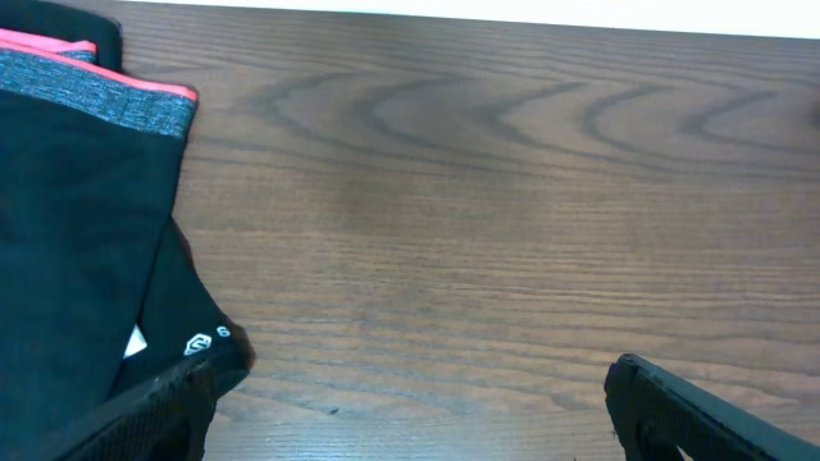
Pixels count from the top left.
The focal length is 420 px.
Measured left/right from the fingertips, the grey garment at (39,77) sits 28.6 cm to the left.
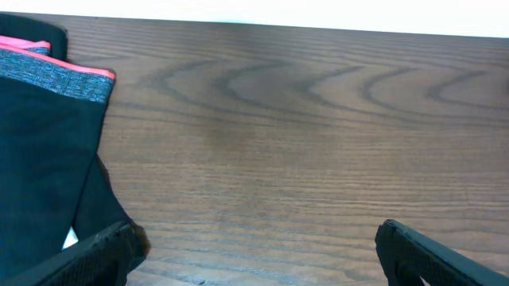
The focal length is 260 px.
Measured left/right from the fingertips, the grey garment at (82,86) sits 21.7 cm to the left.
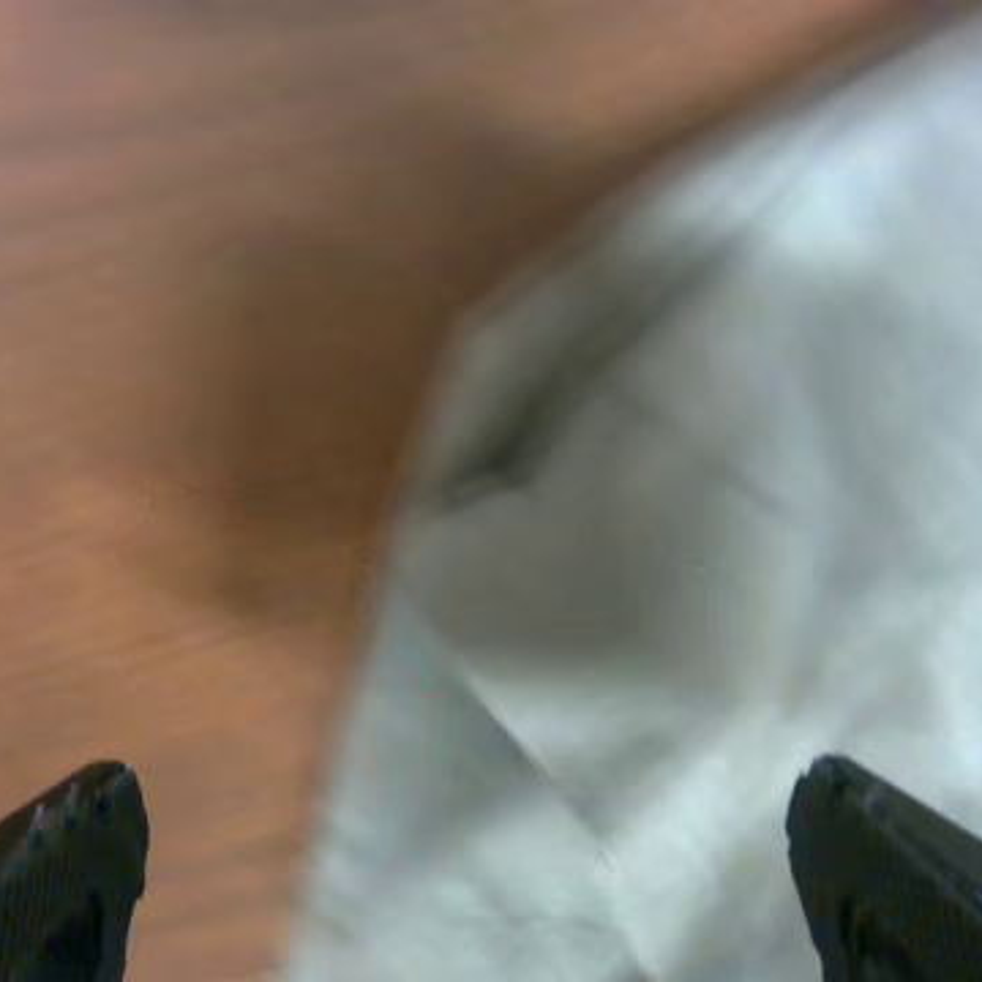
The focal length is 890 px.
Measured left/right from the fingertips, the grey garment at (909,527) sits 8.3 cm to the right.
